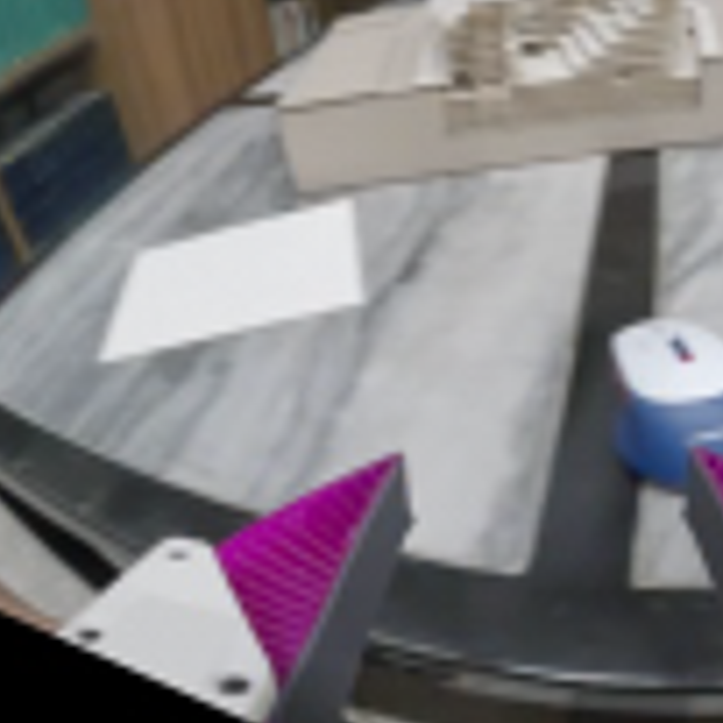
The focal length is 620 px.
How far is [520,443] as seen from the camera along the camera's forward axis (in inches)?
12.13

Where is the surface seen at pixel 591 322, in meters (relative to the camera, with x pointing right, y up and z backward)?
(0.138, 0.021, -0.356)

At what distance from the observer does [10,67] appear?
45.01 inches

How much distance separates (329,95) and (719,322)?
0.365 m

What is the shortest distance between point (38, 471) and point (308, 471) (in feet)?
0.638

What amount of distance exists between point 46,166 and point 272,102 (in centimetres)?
75.6

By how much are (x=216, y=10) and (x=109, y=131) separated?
23.73 inches

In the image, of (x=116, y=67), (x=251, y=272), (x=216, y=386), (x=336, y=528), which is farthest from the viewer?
(x=116, y=67)

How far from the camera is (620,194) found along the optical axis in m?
0.446

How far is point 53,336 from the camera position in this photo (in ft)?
1.570

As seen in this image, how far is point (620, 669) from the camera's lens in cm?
21.0

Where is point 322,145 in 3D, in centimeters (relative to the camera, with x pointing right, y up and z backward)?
(-3.9, 18.6, -52.5)

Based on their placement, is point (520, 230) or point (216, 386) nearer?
point (216, 386)

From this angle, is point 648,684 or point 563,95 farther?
point 563,95

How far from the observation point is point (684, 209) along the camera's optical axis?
413mm

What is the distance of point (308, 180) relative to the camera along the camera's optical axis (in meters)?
0.550

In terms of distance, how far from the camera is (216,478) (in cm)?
33.7

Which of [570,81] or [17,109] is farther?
[17,109]

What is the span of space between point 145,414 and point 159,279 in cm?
15.9

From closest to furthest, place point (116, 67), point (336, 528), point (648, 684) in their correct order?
point (336, 528)
point (648, 684)
point (116, 67)

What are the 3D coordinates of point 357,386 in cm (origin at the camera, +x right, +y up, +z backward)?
(-0.3, -1.5, -36.7)

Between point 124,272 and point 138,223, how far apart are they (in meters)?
0.093

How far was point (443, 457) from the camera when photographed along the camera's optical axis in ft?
1.033
